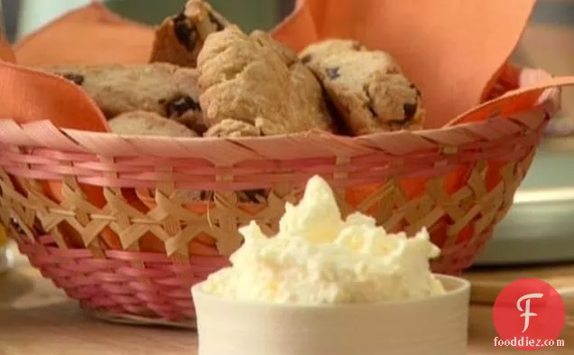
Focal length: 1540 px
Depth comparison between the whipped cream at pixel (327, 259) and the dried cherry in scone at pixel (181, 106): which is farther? The dried cherry in scone
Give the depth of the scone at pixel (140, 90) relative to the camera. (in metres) About 0.706 m
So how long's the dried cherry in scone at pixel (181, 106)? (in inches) About 0.6 in
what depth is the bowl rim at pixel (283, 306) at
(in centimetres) About 49.7 cm
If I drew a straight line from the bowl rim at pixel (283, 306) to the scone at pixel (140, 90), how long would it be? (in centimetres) About 23.4 cm
